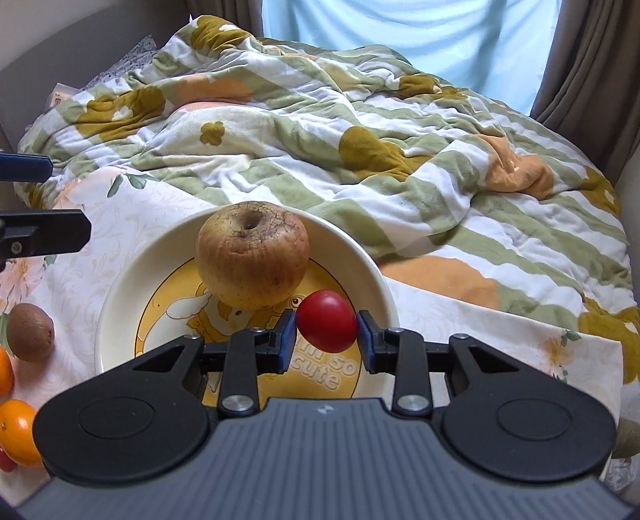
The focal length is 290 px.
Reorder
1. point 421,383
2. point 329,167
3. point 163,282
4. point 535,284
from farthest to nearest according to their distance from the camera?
1. point 329,167
2. point 535,284
3. point 163,282
4. point 421,383

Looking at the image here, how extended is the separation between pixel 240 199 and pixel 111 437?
0.508 metres

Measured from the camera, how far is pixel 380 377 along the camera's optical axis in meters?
0.140

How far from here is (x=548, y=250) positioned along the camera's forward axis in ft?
1.525

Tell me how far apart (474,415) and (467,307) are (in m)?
0.195

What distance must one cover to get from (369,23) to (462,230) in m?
1.078

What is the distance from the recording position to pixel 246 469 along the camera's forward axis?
38 mm

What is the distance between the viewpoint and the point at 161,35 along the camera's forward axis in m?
1.015

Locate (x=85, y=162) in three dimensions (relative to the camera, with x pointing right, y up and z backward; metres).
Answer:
(-0.667, 0.234, -0.614)

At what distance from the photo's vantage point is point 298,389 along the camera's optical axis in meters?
0.168

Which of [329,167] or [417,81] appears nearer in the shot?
[329,167]

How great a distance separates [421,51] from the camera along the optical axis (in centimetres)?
101.9

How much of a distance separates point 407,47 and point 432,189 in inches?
38.08

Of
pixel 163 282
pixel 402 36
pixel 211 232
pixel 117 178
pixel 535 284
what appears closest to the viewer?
pixel 211 232

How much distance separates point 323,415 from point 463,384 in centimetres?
4.0

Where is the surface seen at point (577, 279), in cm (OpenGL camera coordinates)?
(48.7, -6.4, -41.5)

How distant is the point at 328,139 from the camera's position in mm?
571

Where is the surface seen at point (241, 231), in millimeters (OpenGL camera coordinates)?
(-46, 8, -164)

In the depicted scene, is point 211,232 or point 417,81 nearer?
point 211,232

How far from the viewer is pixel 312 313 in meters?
0.133

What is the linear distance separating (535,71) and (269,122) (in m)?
1.112

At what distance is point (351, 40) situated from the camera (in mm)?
1113

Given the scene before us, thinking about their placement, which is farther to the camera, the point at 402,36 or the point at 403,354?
the point at 402,36
